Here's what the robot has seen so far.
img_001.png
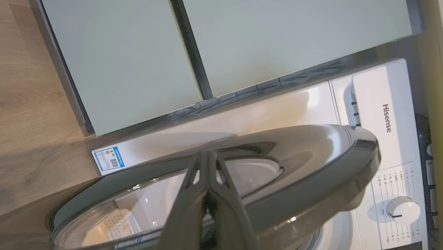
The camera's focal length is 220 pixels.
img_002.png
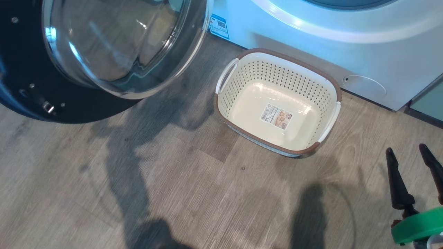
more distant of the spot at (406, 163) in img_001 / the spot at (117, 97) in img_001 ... The spot at (117, 97) in img_001.
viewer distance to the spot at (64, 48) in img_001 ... 0.56m.
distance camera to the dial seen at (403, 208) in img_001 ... 0.42m.
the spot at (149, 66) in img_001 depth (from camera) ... 0.50m.
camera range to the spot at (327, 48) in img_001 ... 0.38m.
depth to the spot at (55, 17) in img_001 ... 0.54m.
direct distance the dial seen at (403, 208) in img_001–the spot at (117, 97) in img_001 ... 0.67m.
